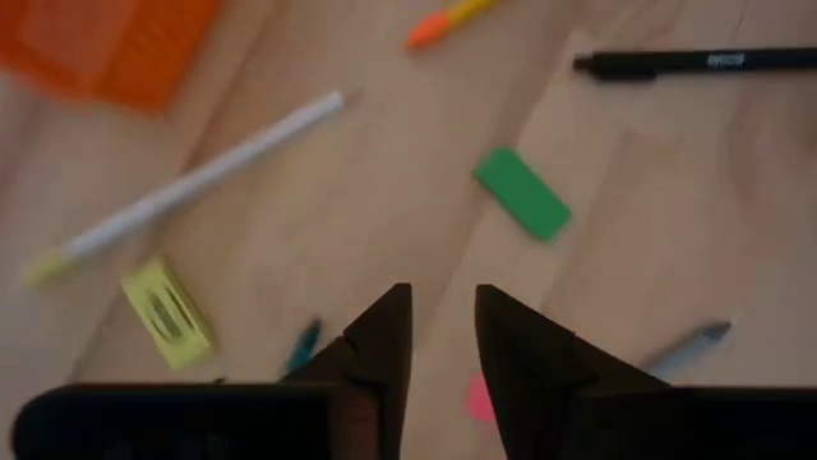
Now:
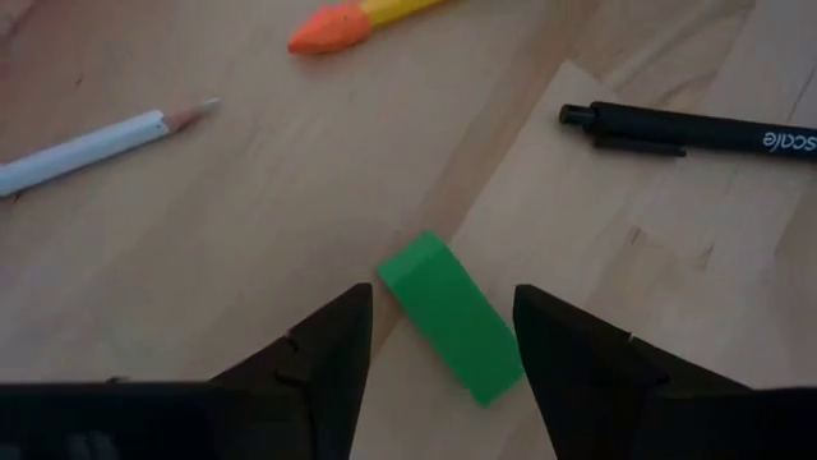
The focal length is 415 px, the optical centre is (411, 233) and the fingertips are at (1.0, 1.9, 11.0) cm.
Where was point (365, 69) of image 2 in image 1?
[450, 52]
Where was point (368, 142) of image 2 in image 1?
[455, 99]
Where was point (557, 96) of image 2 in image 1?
[570, 52]
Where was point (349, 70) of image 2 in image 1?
[440, 54]
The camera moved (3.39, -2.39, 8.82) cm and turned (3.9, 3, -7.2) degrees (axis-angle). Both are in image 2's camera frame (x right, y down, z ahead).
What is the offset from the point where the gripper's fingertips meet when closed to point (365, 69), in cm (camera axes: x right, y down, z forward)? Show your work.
Match in image 1: (450, 52)
Lens distortion: small
With the camera's turn undone = (450, 52) rotated by (-3.9, -3, 7.2) degrees = (447, 90)
Parallax in x = 447 − 365 = 82 px
Pixels from centre = 447 − 411 = 36 px
Depth = (focal length × move right − pixels from centre × move ahead) / parallax = (415 × 3.39 − 36 × 8.82) / 82 = (1406.85 − 317.52) / 82 = 1089.33 / 82 = 13.3 cm
Right of the camera = (x − centre x) × depth / focal length = (365 − 411) × 13.3 / 415 = -1.5 cm
Down from the camera = (y − centre y) × depth / focal length = (69 − 233) × 13.3 / 415 = -5.3 cm
Offset = (right, down, depth) − fingertips = (-1.5, -5.3, 13.3) − (1.0, 1.9, 11.0) = (-2.5, -7.2, 2.3) cm
Between the fingers? no
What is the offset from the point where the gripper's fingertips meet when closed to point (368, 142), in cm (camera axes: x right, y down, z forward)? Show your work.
Match in image 1: (455, 99)
Lens distortion: small
With the camera's turn undone = (455, 99) rotated by (-3.9, -3, 7.2) degrees = (447, 135)
Parallax in x = 447 − 368 = 79 px
Pixels from centre = 447 − 411 = 36 px
Depth = (focal length × move right − pixels from centre × move ahead) / parallax = (415 × 3.39 − 36 × 8.82) / 79 = (1406.85 − 317.52) / 79 = 1089.33 / 79 = 13.8 cm
Right of the camera = (x − centre x) × depth / focal length = (368 − 411) × 13.8 / 415 = -1.4 cm
Down from the camera = (y − centre y) × depth / focal length = (142 − 233) × 13.8 / 415 = -3.0 cm
Offset = (right, down, depth) − fingertips = (-1.4, -3.0, 13.8) − (1.0, 1.9, 11.0) = (-2.4, -4.9, 2.8) cm
Between the fingers? no
